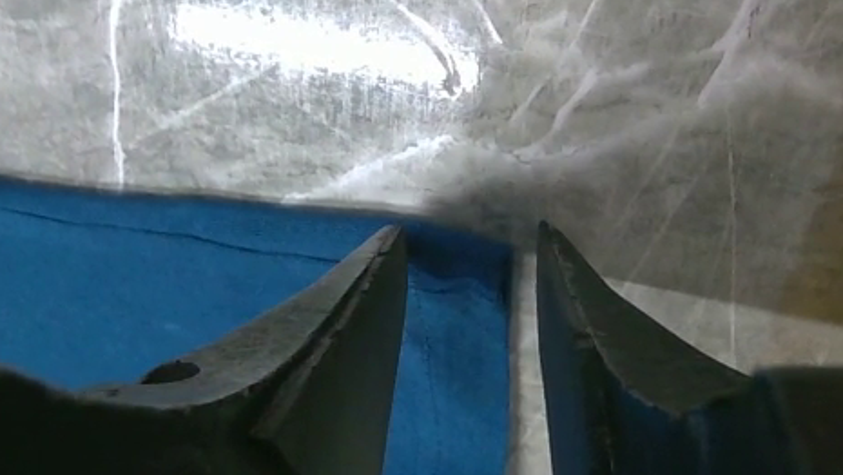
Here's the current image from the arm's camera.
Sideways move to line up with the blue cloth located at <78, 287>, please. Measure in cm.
11.1 centimeters to the left or so.
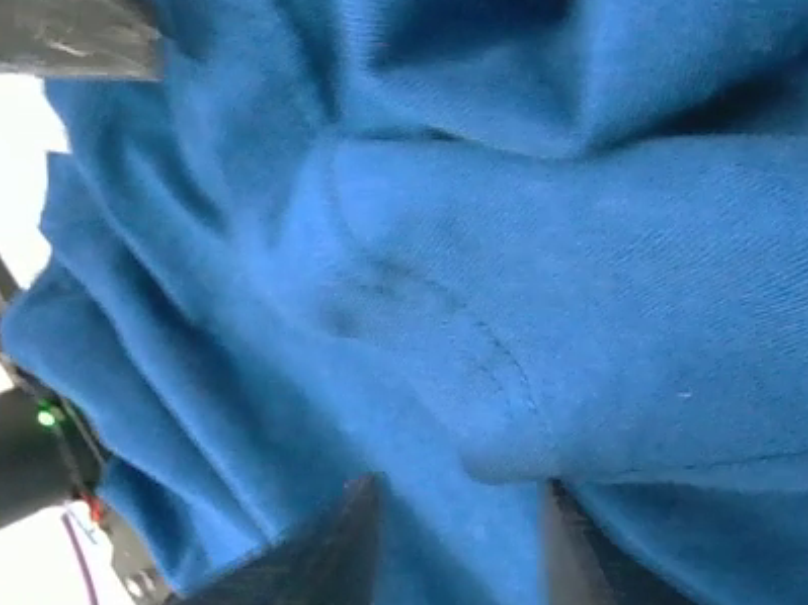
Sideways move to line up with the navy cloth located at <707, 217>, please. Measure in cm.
3.1 centimeters to the right or so.
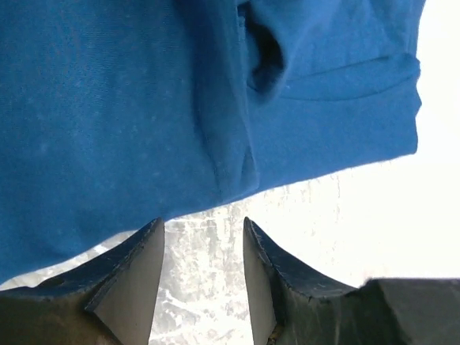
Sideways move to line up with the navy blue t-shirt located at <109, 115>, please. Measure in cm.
5.0 centimeters to the left or so.
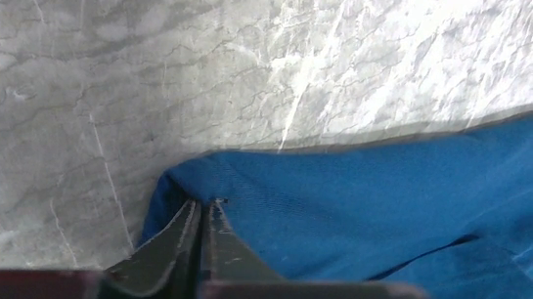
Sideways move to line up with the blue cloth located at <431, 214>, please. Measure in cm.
12.4 centimeters to the right or so.
